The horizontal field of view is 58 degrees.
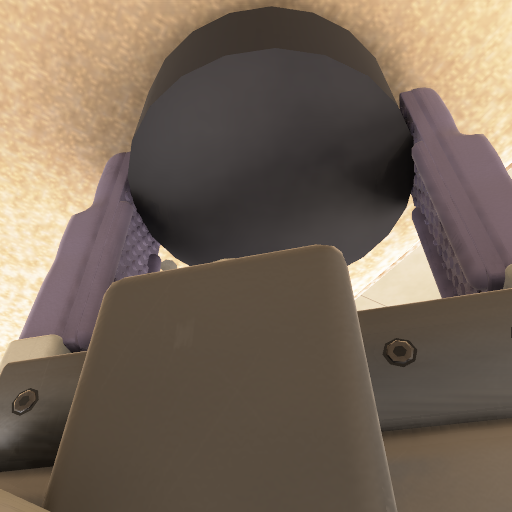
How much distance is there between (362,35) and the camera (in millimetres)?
143

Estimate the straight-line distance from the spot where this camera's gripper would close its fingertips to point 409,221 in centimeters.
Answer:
7.5

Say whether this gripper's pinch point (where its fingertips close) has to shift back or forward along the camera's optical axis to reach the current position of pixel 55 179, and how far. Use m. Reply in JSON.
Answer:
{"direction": "forward", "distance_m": 0.026}

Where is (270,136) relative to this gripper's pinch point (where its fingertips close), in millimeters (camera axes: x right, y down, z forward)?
(-1, 3, -39)

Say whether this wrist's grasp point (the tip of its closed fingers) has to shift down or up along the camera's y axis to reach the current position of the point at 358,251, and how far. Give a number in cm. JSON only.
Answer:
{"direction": "down", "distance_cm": 3.1}

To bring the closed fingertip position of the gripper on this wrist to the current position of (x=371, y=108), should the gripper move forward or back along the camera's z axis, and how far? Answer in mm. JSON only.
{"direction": "back", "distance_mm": 38}

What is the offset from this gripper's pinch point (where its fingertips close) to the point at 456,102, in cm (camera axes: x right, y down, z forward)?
(6.4, -2.0, 0.4)

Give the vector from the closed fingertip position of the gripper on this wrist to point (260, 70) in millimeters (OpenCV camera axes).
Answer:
(-4, -12, -45)

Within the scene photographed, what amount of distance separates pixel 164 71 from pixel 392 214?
78mm

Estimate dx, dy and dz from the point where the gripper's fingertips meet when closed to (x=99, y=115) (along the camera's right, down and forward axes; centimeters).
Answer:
(-5.9, -1.6, 0.7)

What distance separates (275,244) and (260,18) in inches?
2.45

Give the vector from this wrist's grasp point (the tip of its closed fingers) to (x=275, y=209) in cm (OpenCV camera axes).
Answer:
(0.1, 1.9, -2.5)

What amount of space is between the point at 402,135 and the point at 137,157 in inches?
2.83

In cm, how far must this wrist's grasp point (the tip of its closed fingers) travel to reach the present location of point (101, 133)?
6.2

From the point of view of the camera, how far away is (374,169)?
12.3 centimetres

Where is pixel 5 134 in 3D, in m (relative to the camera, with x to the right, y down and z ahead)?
(-0.090, -0.043, 0.167)

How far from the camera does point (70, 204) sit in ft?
0.620

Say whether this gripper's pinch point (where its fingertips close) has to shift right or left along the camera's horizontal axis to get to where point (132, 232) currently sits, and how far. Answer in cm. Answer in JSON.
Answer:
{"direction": "left", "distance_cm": 4.1}

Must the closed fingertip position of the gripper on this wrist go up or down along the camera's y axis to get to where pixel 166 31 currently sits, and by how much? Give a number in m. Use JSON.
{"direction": "up", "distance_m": 0.036}

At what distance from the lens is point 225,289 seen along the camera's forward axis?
0.054 meters
